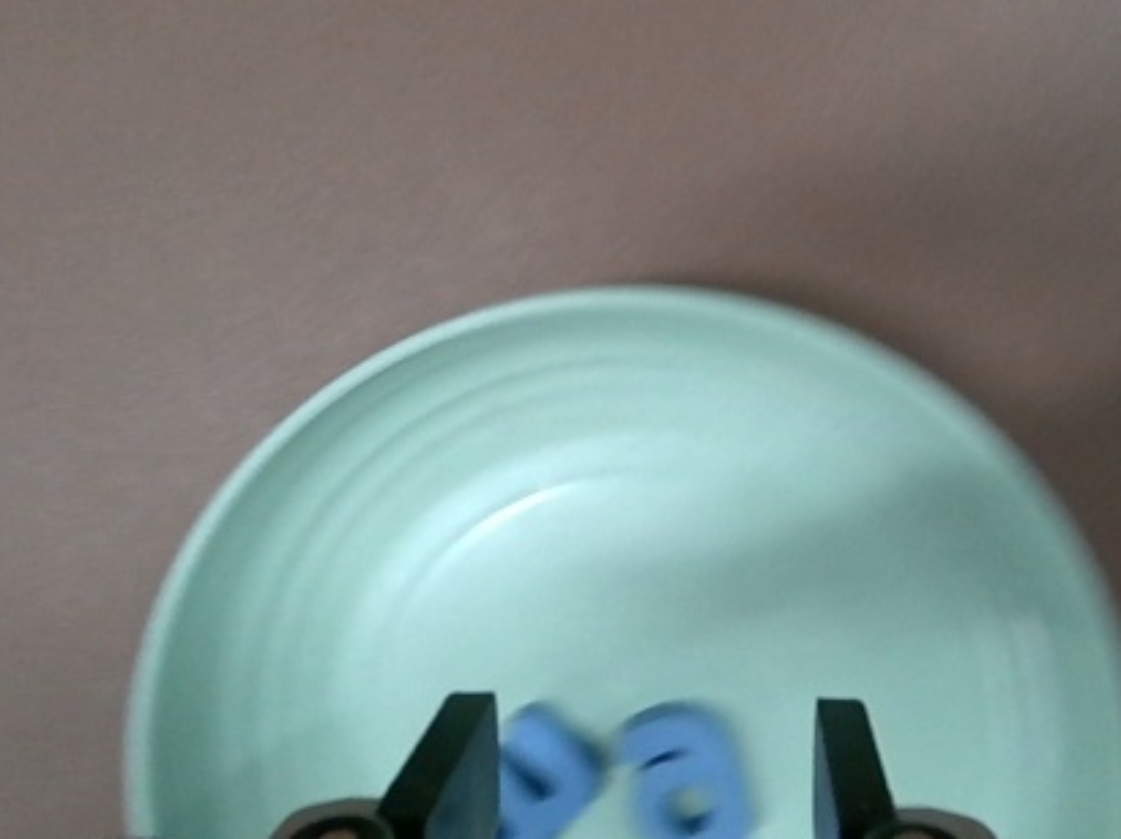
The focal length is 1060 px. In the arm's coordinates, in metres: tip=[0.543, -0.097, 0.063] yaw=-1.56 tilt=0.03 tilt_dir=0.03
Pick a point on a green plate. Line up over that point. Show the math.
Green plate: pixel (329, 537)
Where the gripper would land: (672, 654)
Offset right in the image ≈ -0.072 m
Offset up in the image ≈ 0.029 m
Image right, in the arm's axes = (cos(yaw), sin(yaw)) = (cos(-1.56), sin(-1.56)) = (0.011, -1.000)
Image up, in the arm's axes = (-sin(yaw), cos(yaw)) = (1.000, 0.011)
Move = offset right × image right + offset up × image up = -0.072 × (0.011, -1.000) + 0.029 × (1.000, 0.011) = (0.028, 0.072) m
Goal = tip + move = (0.543, -0.097) + (0.028, 0.072) = (0.571, -0.025) m
Length of the move = √(0.028² + 0.072²) = 0.077 m
Already lined up (within 0.02 m)? 0.077 ≥ 0.02, so no
